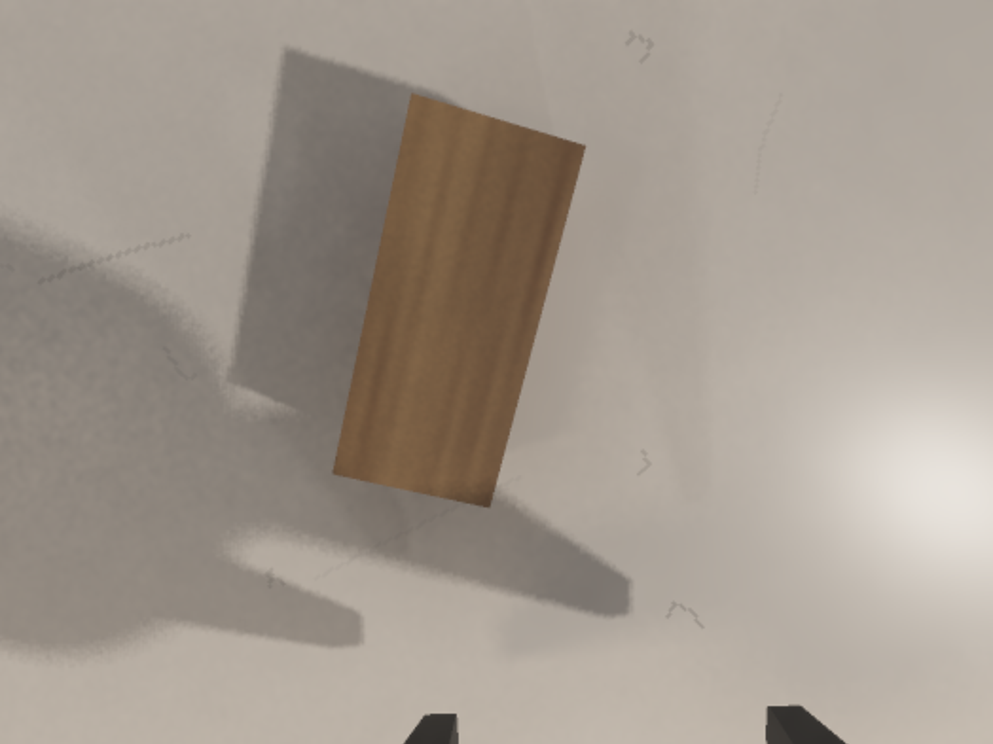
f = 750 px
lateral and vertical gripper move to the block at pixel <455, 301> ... Left: 2.2 centimetres, then up: 6.5 centimetres
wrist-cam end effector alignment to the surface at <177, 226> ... Left: 6.5 centimetres, then up: 7.5 centimetres
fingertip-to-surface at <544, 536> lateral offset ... Left: 1.0 centimetres
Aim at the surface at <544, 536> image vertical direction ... Up
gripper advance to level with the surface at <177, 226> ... 1.3 centimetres
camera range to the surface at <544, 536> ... 13.1 centimetres
